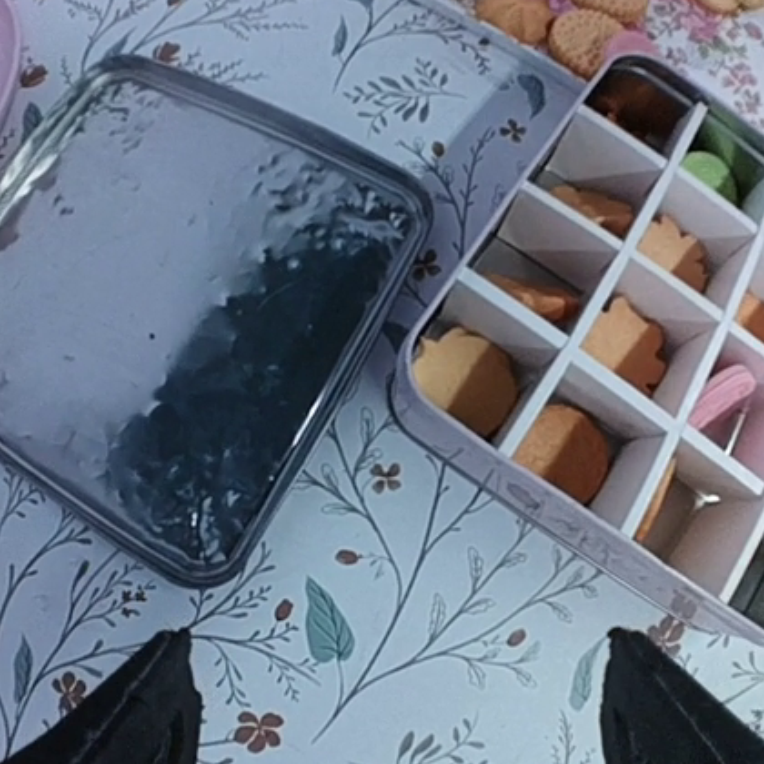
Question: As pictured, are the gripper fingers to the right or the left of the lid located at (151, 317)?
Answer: right

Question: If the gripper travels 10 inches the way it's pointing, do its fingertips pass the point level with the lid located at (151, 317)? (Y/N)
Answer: Y.

